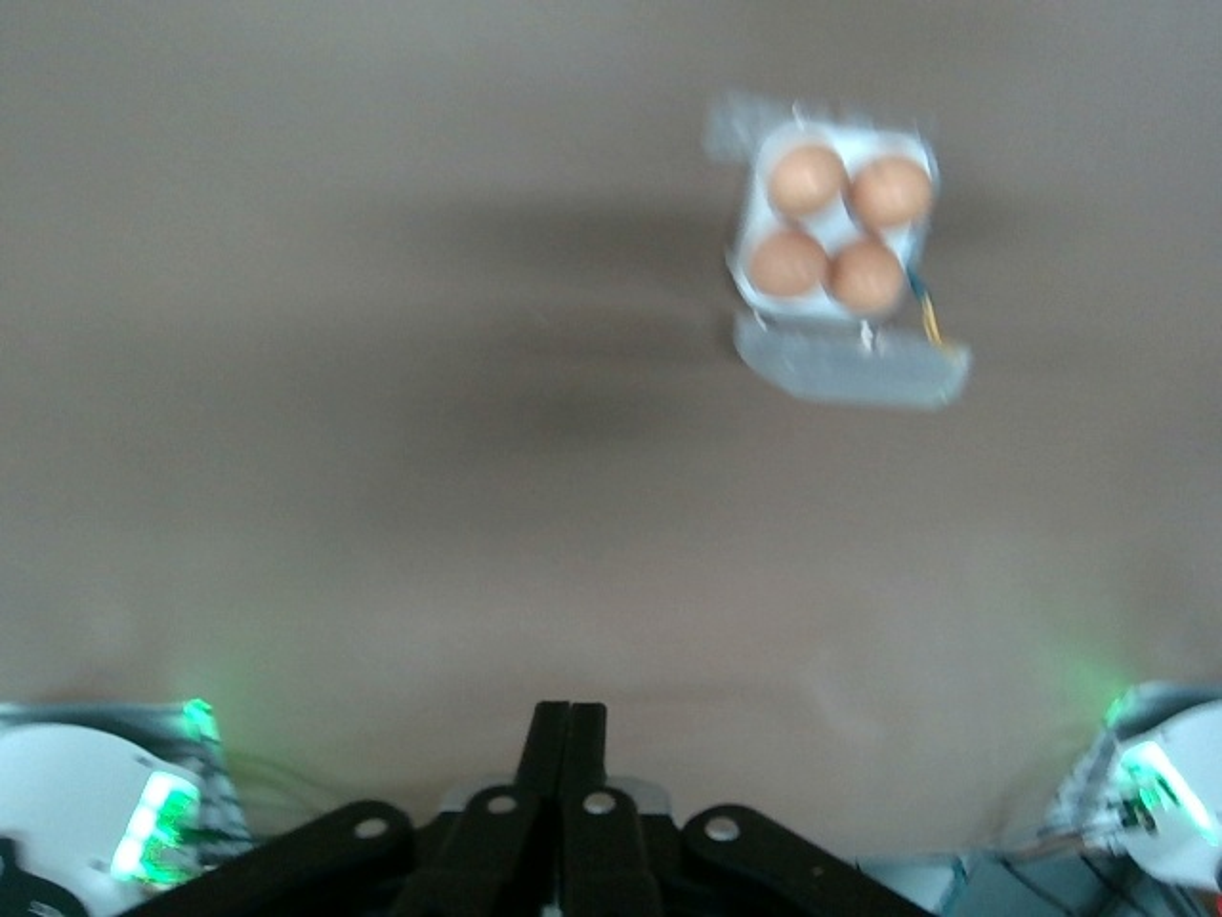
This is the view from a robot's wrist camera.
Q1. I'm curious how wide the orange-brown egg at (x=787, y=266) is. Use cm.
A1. Around 4.3 centimetres across.

